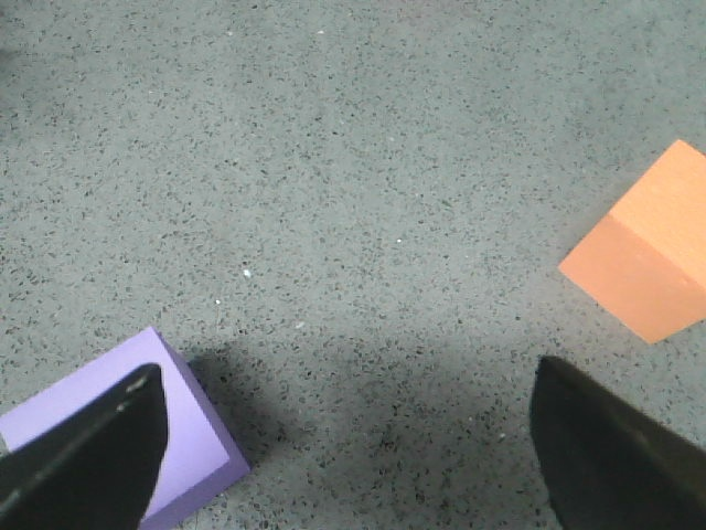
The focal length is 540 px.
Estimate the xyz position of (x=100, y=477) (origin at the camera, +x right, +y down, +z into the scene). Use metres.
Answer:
(-0.040, 0.036, 0.088)

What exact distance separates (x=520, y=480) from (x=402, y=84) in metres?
0.235

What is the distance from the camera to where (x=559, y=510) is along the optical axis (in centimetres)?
10.5

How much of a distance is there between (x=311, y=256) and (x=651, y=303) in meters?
0.167

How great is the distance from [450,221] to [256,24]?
0.185 metres

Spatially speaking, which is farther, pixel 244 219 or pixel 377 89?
pixel 377 89

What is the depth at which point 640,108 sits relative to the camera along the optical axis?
13.65 inches

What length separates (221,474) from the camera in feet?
0.661

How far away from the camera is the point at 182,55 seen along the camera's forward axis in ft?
1.130

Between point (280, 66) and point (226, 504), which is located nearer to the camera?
point (226, 504)

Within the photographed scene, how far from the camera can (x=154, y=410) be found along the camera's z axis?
0.108 m

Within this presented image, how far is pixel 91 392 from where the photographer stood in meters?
0.197

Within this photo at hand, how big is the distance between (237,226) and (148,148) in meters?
0.073

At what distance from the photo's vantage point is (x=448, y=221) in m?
0.305

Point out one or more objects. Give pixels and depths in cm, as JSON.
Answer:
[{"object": "orange cube", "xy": [651, 258], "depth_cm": 24.0}]

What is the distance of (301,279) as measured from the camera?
28.6cm

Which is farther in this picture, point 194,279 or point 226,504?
point 194,279

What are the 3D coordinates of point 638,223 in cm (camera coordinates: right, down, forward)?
(12.6, -1.3, 23.9)
